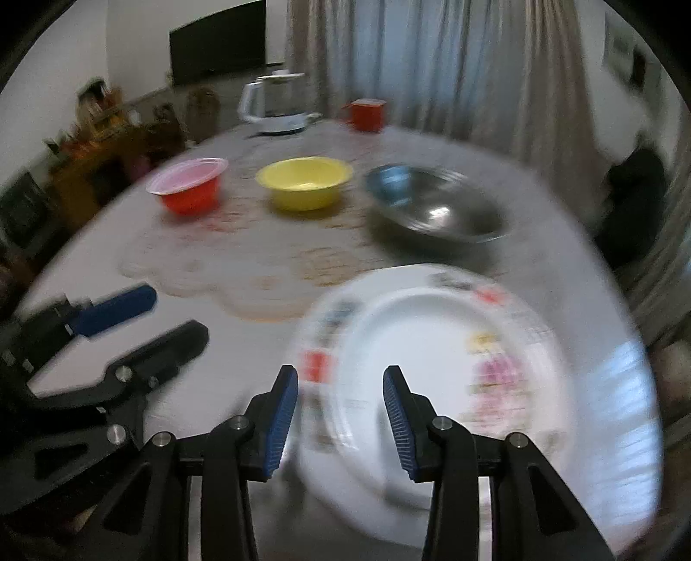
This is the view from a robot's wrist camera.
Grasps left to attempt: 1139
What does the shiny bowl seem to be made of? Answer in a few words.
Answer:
Metal, likely steel
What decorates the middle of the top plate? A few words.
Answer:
Pink and yellow flowers
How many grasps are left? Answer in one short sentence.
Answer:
There are 1139 grasps left to attempt.
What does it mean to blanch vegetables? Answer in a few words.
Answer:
Boil briefly, then chill quickly
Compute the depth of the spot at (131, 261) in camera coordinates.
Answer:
26.9 cm
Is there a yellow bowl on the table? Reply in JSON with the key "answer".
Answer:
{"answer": "yes"}
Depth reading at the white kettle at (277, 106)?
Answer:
52.6 cm
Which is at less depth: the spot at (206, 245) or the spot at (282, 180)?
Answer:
the spot at (206, 245)
